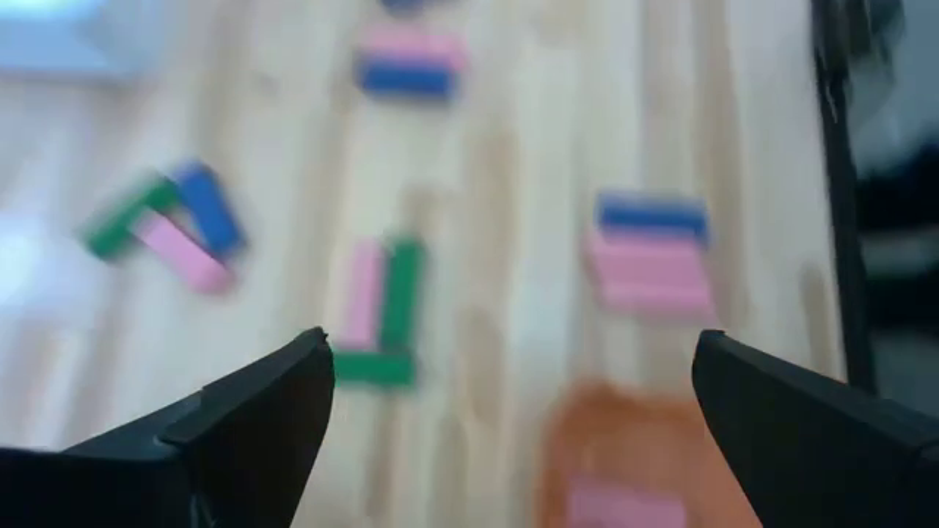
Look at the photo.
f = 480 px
Along the horizontal axis, does the gripper sit right of the small pink rectangular block @ (608, 506)?
No

Is the green block @ (106, 233) positioned on the right or on the left of the small pink rectangular block @ (608, 506), as seen in the image?
Left

Should the gripper move up or down in the image if it needs to get away from the small pink rectangular block @ (608, 506)?
Up

Looking from the green block @ (106, 233) in the image, is the small pink rectangular block @ (608, 506) up or down?
Down

Would a 8 centimeters forward shift leave the gripper's fingertips short of the small pink rectangular block @ (608, 506)?
Yes

